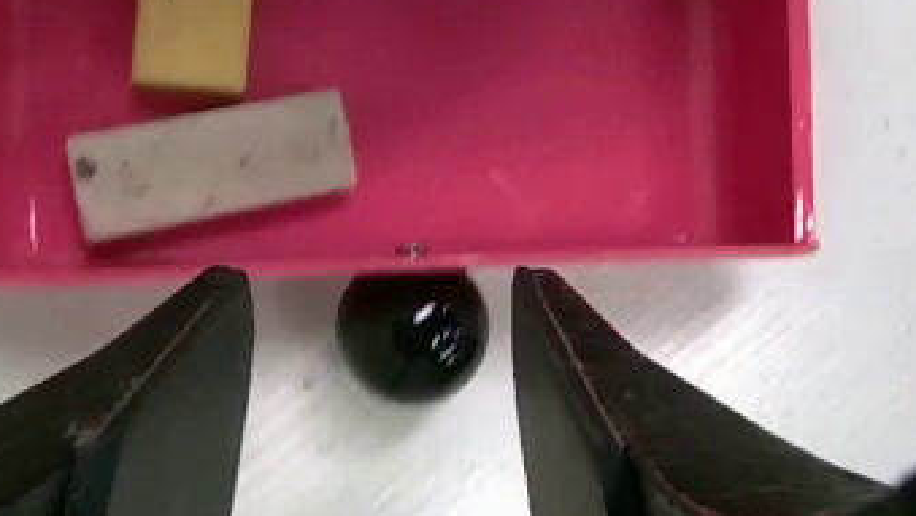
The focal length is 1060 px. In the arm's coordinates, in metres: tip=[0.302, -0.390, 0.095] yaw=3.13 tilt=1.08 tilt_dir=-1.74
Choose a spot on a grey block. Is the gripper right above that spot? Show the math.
Grey block: at (212, 166)
Where the gripper would land: (286, 309)
Offset right in the picture: about -0.018 m
Offset up in the picture: about 0.027 m
Picture right, in the arm's axes = (cos(yaw), sin(yaw)) = (cos(3.13), sin(3.13)) = (-1.000, 0.012)
Picture up, in the arm's axes = (-sin(yaw), cos(yaw)) = (-0.012, -1.000)
Move = offset right * picture right + offset up * picture up = -0.018 * (-1.000, 0.012) + 0.027 * (-0.012, -1.000) = (0.018, -0.027) m
Goal = tip + move = (0.302, -0.390) + (0.018, -0.027) = (0.320, -0.417) m
Distance to move = sqrt(0.018^2 + (-0.027)^2) = 0.032 m
Lined up (within 0.02 m)? 0.032 >= 0.02, so no
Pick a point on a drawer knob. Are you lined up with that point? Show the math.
Drawer knob: at (414, 333)
Where the gripper would land: (286, 309)
Offset right in the picture: about 0.019 m
Offset up in the picture: about -0.006 m
Picture right, in the arm's axes = (cos(yaw), sin(yaw)) = (cos(3.13), sin(3.13)) = (-1.000, 0.012)
Picture up, in the arm's axes = (-sin(yaw), cos(yaw)) = (-0.012, -1.000)
Move = offset right * picture right + offset up * picture up = 0.019 * (-1.000, 0.012) + (-0.006) * (-0.012, -1.000) = (-0.019, 0.006) m
Goal = tip + move = (0.302, -0.390) + (-0.019, 0.006) = (0.283, -0.384) m
Distance to move = sqrt((-0.019)^2 + 0.006^2) = 0.01992 m
Lined up (within 0.02 m)? 0.01992 < 0.02, so yes
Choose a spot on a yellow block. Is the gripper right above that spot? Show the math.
Yellow block: at (195, 6)
Where the gripper would land: (286, 309)
Offset right in the picture: about -0.023 m
Offset up in the picture: about 0.058 m
Picture right, in the arm's axes = (cos(yaw), sin(yaw)) = (cos(3.13), sin(3.13)) = (-1.000, 0.012)
Picture up, in the arm's axes = (-sin(yaw), cos(yaw)) = (-0.012, -1.000)
Move = offset right * picture right + offset up * picture up = -0.023 * (-1.000, 0.012) + 0.058 * (-0.012, -1.000) = (0.022, -0.058) m
Goal = tip + move = (0.302, -0.390) + (0.022, -0.058) = (0.324, -0.448) m
Distance to move = sqrt(0.022^2 + (-0.058)^2) = 0.062 m
Lined up (within 0.02 m)? 0.062 >= 0.02, so no
